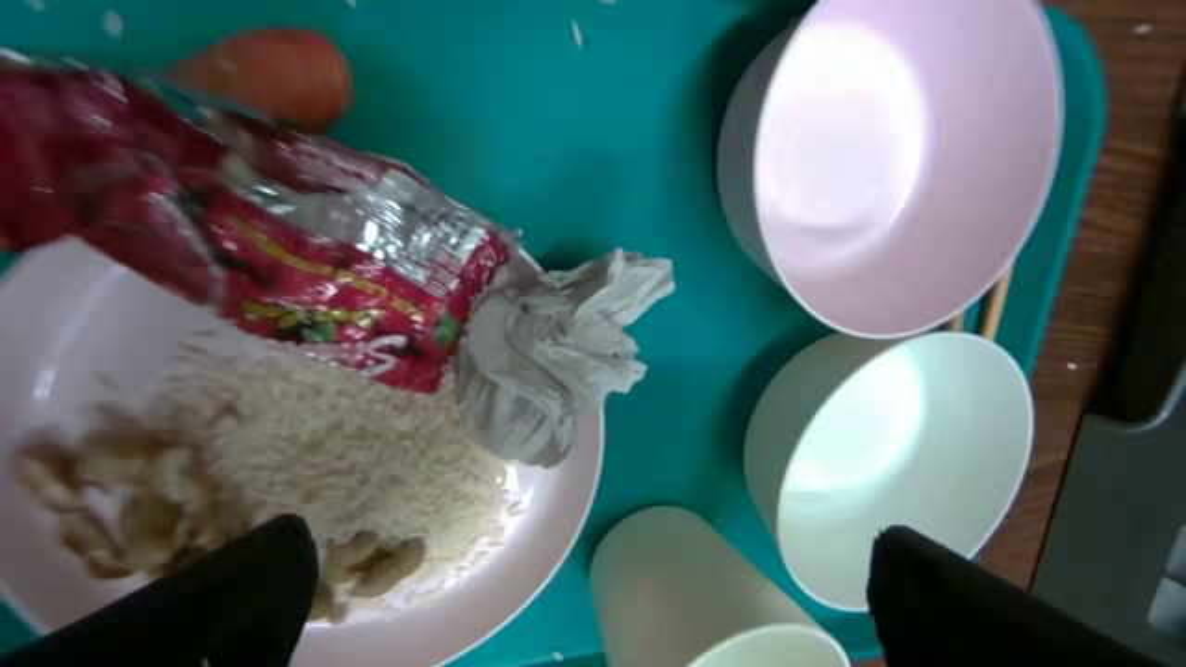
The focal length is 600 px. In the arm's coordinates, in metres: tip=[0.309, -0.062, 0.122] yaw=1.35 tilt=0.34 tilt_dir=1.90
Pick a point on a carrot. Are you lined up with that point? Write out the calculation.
Carrot: pixel (273, 67)
Spot straight below the gripper: (510, 384)
Offset right in the image ≈ -0.054 m
Offset up in the image ≈ 0.081 m
Image right, in the arm's axes = (cos(yaw), sin(yaw)) = (cos(1.35), sin(1.35)) = (0.219, 0.976)
Image up, in the arm's axes = (-sin(yaw), cos(yaw)) = (-0.976, 0.219)
Move = offset right × image right + offset up × image up = -0.054 × (0.219, 0.976) + 0.081 × (-0.976, 0.219) = (-0.091, -0.035) m
Target = tip + move = (0.309, -0.062) + (-0.091, -0.035) = (0.218, -0.097) m
Length of the move = √((-0.091)² + (-0.035)²) = 0.097 m
Lined up (within 0.02 m)? 0.097 ≥ 0.02, so no
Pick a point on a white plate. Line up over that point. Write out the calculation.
White plate: pixel (93, 325)
Spot straight below the gripper: (510, 384)
Offset right in the image ≈ -0.113 m
Offset up in the image ≈ 0.013 m
Image right, in the arm's axes = (cos(yaw), sin(yaw)) = (cos(1.35), sin(1.35)) = (0.219, 0.976)
Image up, in the arm's axes = (-sin(yaw), cos(yaw)) = (-0.976, 0.219)
Move = offset right × image right + offset up × image up = -0.113 × (0.219, 0.976) + 0.013 × (-0.976, 0.219) = (-0.037, -0.107) m
Target = tip + move = (0.309, -0.062) + (-0.037, -0.107) = (0.272, -0.169) m
Length of the move = √((-0.037)² + (-0.107)²) = 0.113 m
Lined up before moving (within 0.02 m)? 0.113 ≥ 0.02, so no
